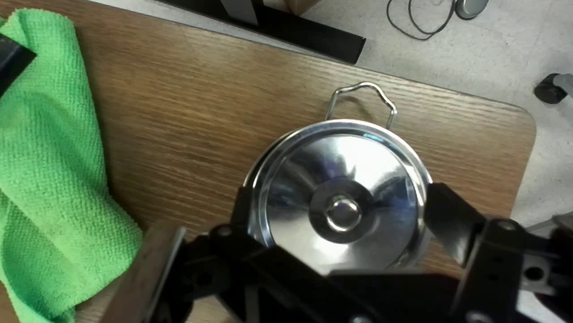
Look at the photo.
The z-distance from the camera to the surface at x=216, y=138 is 0.211 meters.
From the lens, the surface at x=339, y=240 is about 0.186 meters away.
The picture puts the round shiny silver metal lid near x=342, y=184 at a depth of 0.183 meters.
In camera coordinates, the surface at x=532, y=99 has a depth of 0.876 meters.
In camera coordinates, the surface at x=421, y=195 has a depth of 0.177 meters.
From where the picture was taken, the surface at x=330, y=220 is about 0.186 meters away.
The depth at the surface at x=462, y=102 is 0.201 meters.
